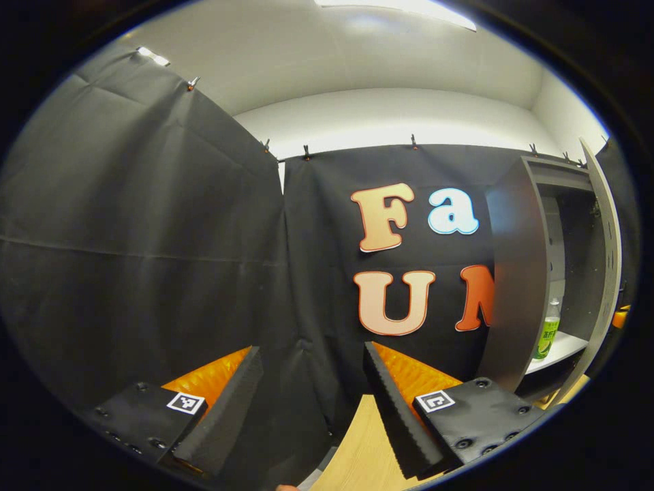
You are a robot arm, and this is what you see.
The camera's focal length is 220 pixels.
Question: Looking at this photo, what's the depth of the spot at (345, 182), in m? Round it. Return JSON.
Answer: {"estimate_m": 1.03}

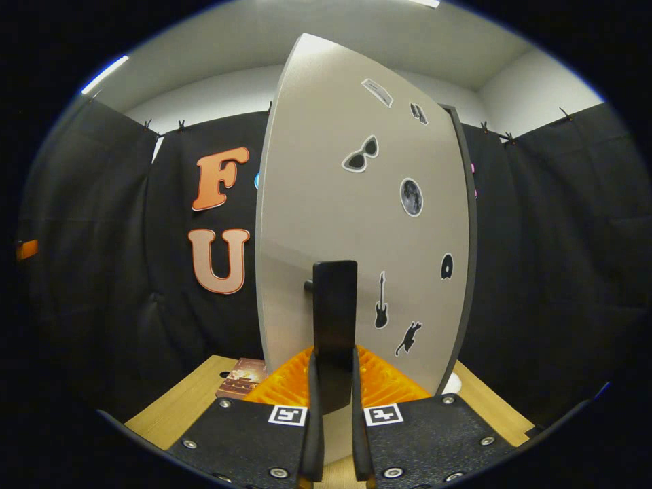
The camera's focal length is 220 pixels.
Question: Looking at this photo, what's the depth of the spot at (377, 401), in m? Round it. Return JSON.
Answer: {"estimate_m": 0.07}

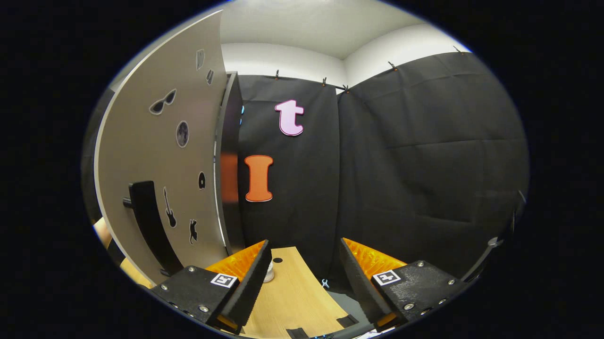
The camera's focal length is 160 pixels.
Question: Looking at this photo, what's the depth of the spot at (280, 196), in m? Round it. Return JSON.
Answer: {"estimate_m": 0.77}

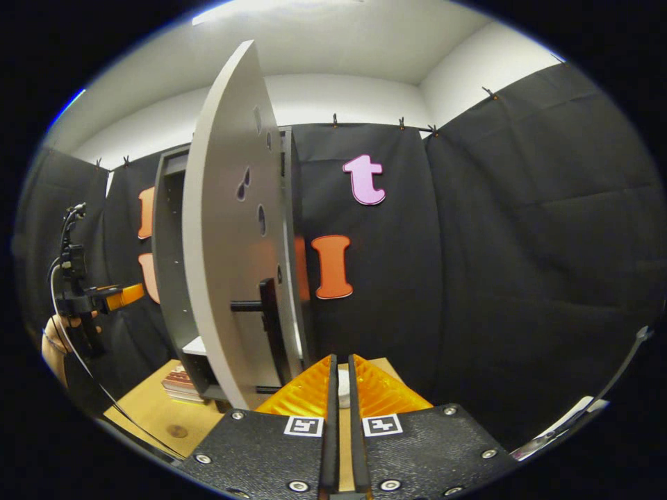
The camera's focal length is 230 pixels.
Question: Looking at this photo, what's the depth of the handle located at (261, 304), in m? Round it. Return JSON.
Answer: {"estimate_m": 0.13}

